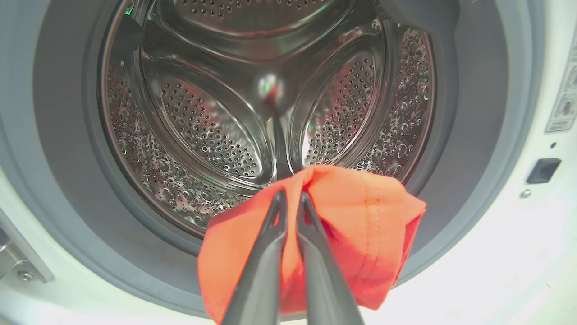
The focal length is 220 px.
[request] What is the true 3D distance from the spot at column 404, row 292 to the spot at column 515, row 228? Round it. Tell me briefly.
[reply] Just about 10cm.
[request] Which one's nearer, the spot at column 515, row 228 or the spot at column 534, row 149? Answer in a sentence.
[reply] That would be the spot at column 534, row 149.
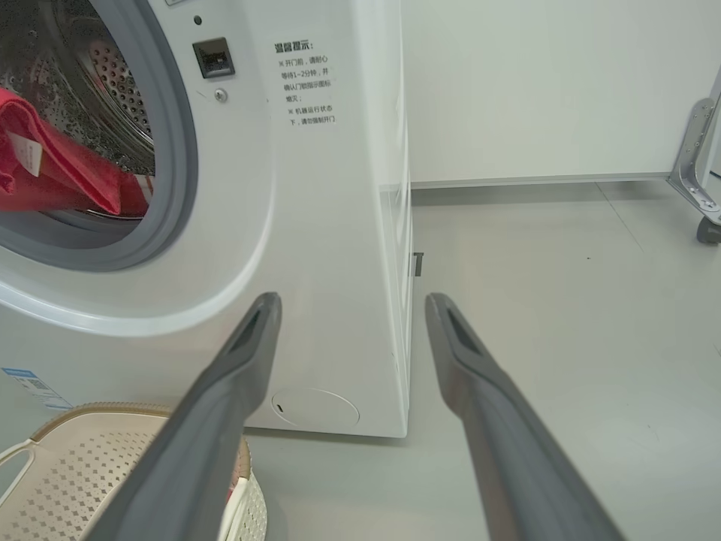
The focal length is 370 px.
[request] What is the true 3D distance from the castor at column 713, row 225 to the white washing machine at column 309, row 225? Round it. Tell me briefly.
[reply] Just about 80cm.
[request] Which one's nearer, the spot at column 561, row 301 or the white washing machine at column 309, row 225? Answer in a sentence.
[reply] That would be the white washing machine at column 309, row 225.
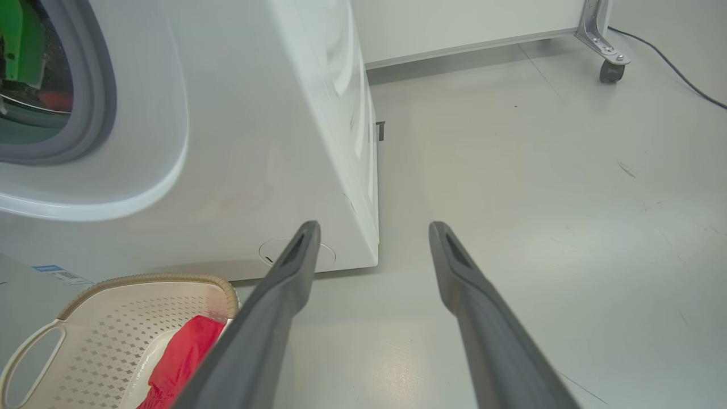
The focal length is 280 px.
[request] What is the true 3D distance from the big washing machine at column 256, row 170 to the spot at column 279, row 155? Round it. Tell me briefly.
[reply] Just about 3cm.
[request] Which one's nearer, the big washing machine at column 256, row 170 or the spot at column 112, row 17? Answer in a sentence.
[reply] That would be the spot at column 112, row 17.
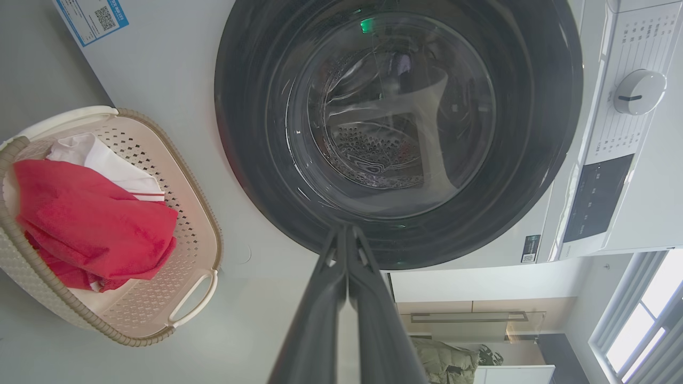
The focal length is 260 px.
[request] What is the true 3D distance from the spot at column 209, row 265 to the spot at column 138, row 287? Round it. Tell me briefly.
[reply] Just about 11cm.
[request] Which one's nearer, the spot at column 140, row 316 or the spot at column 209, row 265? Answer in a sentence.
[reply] That would be the spot at column 140, row 316.
